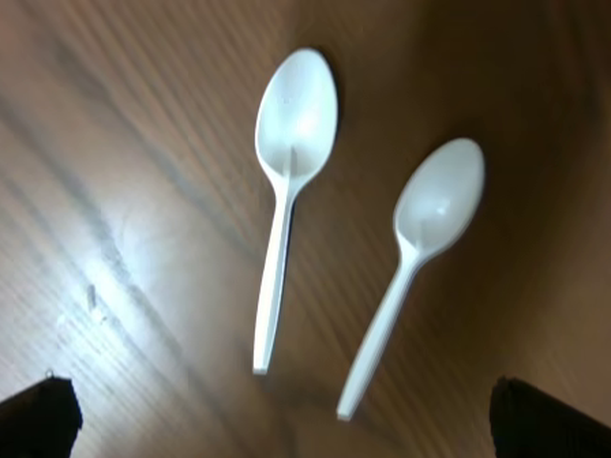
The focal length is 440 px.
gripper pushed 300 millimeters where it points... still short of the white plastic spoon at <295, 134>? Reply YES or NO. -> NO
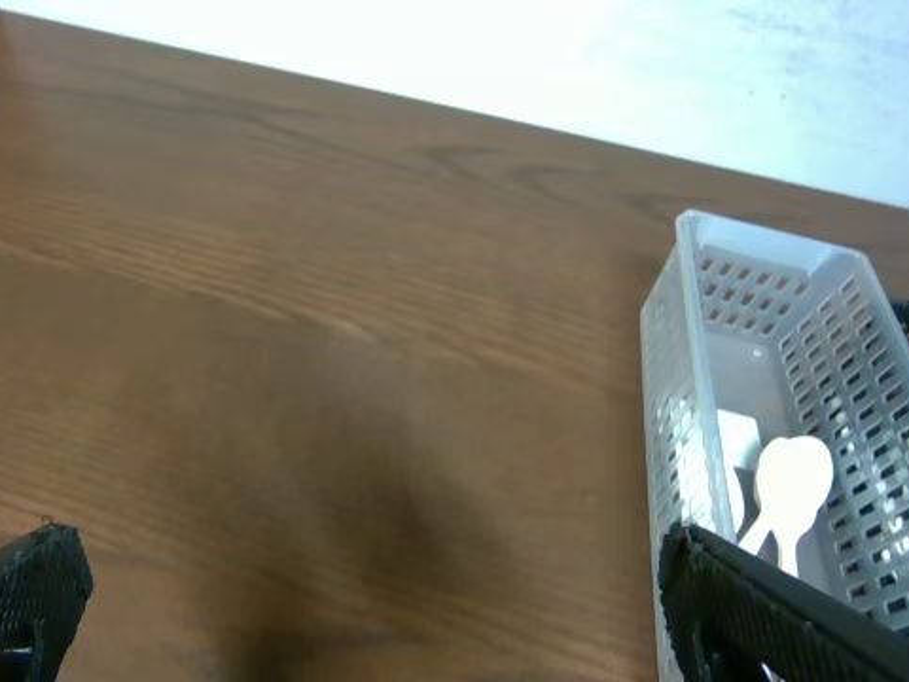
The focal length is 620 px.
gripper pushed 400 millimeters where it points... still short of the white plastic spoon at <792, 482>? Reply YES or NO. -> NO
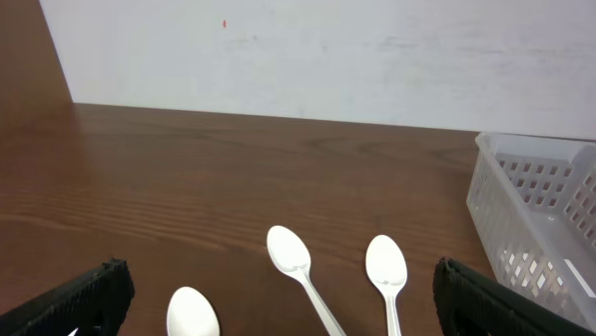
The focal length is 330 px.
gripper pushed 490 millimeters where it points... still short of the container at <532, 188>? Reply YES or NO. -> NO
